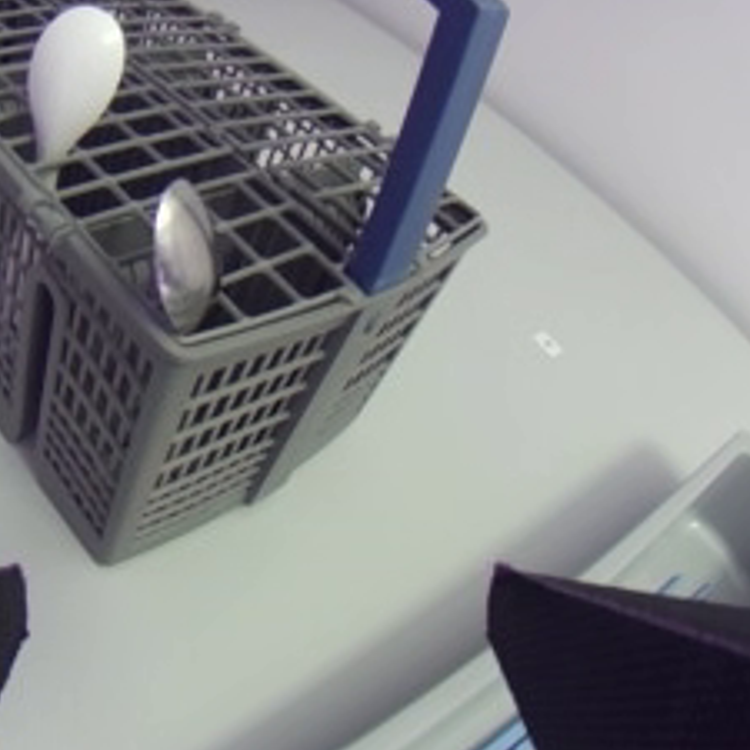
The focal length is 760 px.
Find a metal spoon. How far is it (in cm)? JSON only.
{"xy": [181, 238], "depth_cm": 16.5}
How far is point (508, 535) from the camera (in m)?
0.33
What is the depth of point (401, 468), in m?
0.34
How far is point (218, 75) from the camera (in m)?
0.28
